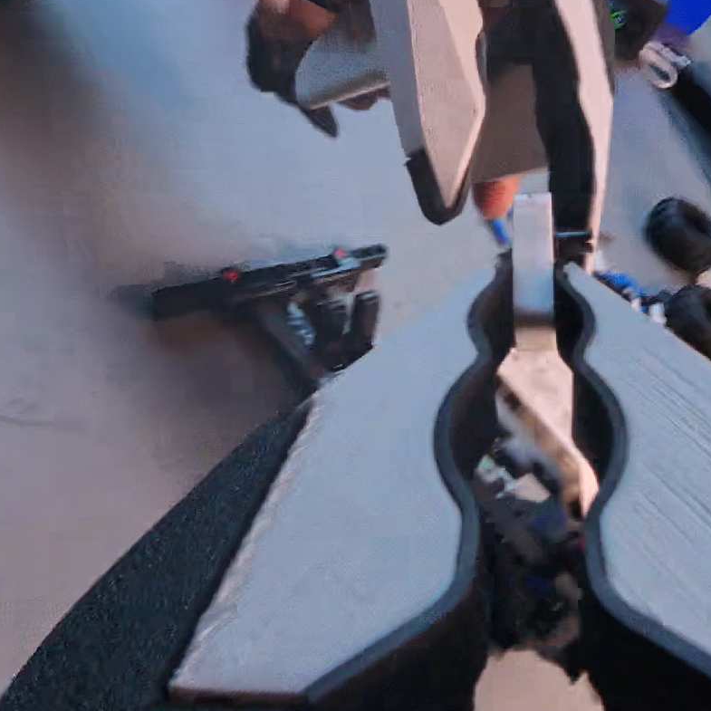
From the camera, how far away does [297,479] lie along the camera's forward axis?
89mm

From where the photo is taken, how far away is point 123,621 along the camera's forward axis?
7.7cm

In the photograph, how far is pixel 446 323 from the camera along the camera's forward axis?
0.371 feet

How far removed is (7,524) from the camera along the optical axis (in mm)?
223

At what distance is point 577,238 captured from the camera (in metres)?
0.185

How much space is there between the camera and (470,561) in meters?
0.075

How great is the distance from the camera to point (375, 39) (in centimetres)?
18.3

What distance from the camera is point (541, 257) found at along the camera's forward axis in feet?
0.440
